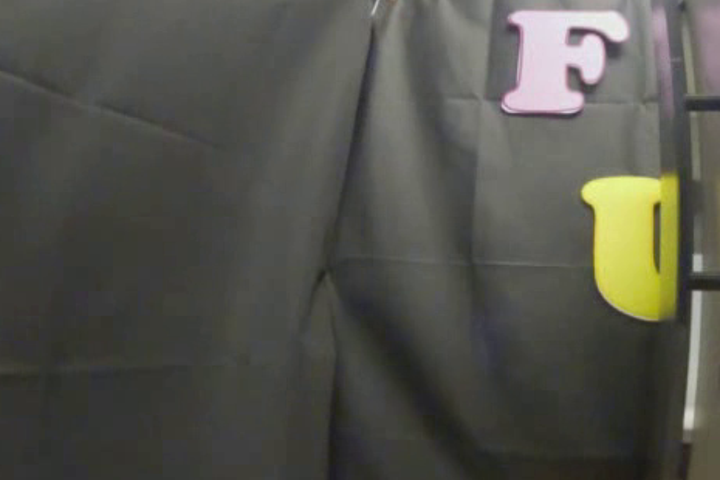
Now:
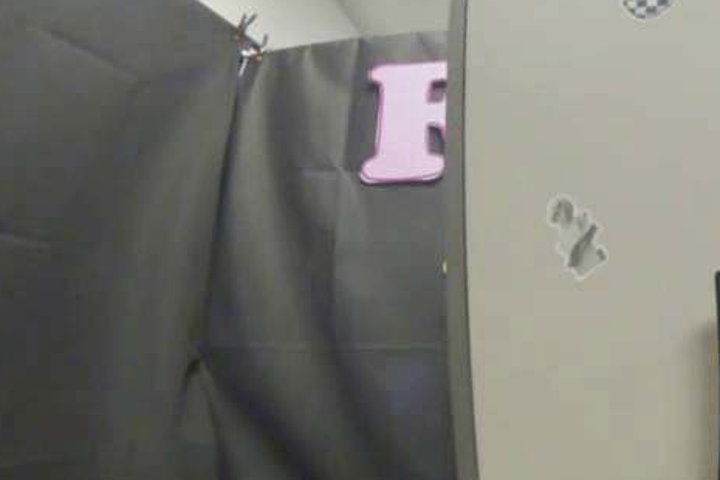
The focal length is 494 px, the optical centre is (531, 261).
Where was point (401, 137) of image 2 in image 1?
[542, 74]
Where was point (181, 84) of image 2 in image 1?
[322, 10]
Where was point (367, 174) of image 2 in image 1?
[508, 104]
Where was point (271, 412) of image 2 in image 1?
[397, 325]
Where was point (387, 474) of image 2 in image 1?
[511, 391]
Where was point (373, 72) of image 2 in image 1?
[513, 15]
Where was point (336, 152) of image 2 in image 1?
[478, 83]
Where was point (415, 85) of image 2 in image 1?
[554, 30]
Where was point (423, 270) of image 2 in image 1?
[563, 194]
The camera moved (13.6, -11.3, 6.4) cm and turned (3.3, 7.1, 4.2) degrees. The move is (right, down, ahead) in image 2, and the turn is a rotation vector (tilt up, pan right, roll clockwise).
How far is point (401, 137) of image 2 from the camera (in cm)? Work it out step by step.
Same point in image 1: (542, 74)
Lens distortion: too large to triangulate
Depth by eye ≈ 100.0 cm
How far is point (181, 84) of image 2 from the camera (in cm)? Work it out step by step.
Same point in image 1: (322, 10)
Lens distortion: too large to triangulate
Depth by eye ≈ 82.1 cm
